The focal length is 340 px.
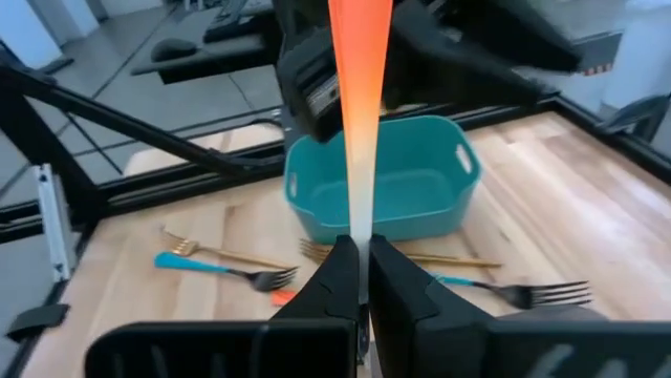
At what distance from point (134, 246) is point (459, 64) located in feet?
1.492

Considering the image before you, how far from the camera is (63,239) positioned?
1.421 feet

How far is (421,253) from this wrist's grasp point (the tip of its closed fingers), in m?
0.282

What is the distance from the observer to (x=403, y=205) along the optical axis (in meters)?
0.426

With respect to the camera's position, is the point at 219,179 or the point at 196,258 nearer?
the point at 196,258

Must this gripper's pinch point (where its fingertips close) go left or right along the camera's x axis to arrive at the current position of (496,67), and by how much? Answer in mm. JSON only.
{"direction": "right", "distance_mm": 65}

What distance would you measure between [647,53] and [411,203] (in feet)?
6.611

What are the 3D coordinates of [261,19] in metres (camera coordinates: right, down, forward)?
(-0.179, -0.429, 0.854)

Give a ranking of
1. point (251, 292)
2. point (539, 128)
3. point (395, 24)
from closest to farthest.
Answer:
1. point (395, 24)
2. point (251, 292)
3. point (539, 128)

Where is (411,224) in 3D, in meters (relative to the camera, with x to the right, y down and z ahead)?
(0.082, 0.035, 0.358)

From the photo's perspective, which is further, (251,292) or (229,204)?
(229,204)

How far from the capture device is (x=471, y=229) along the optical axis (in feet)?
1.274

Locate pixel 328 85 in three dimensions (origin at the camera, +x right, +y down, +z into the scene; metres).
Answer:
(-0.002, -0.052, 0.171)

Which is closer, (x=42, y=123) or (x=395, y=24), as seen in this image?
(x=395, y=24)

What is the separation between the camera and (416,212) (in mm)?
413

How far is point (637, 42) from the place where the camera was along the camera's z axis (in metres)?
1.665

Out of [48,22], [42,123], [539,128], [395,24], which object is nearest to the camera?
[395,24]

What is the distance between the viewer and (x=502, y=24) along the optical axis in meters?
0.179

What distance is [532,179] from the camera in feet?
1.420

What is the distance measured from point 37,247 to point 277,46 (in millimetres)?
646

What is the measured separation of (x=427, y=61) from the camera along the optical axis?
17.1cm

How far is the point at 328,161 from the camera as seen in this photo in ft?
1.487

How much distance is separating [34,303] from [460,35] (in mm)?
522

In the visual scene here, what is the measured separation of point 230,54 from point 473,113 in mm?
612

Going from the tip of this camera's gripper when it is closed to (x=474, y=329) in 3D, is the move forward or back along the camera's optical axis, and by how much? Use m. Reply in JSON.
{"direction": "back", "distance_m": 0.065}

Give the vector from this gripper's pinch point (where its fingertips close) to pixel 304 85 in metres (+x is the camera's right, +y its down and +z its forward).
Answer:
(-0.024, -0.069, 0.055)

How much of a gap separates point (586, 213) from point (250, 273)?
38.3 cm
